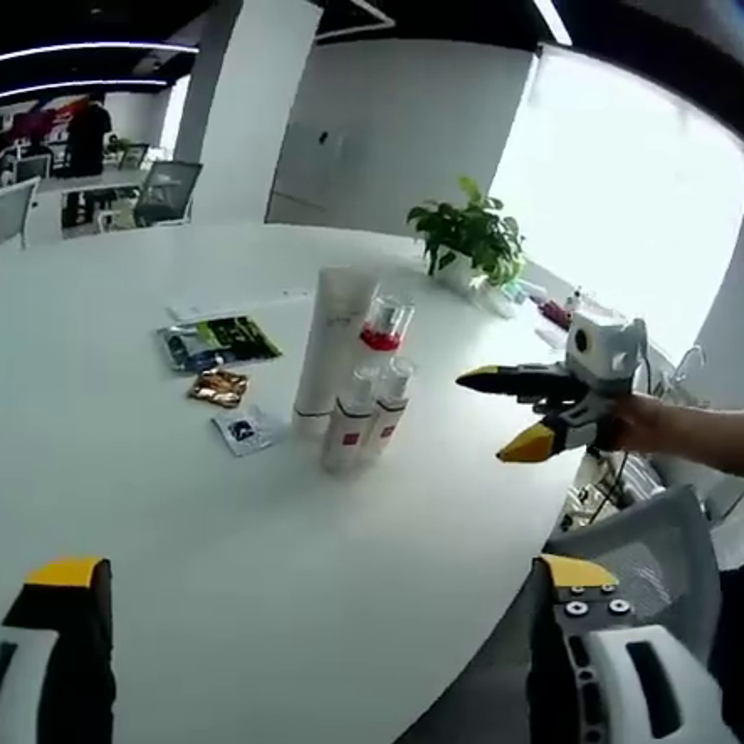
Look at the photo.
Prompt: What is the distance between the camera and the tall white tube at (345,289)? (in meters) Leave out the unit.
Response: 0.289

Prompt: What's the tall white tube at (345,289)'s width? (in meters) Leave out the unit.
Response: 0.044

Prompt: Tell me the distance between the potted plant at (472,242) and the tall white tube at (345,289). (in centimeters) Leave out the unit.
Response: 82.4

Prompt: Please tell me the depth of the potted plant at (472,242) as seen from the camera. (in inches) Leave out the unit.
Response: 35.2

